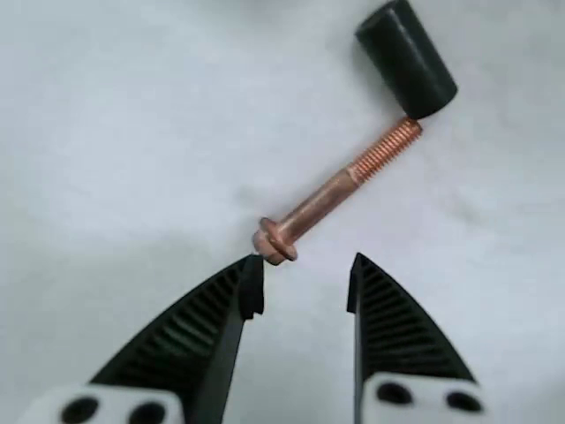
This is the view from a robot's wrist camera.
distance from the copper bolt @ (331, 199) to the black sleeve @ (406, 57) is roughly 2.2 inches
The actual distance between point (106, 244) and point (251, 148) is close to 2.8 inches.
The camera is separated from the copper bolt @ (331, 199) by 5.9 inches.
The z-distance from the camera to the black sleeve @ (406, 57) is 4.7 inches.
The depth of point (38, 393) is 7.7 inches.
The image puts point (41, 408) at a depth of 2.8 inches.
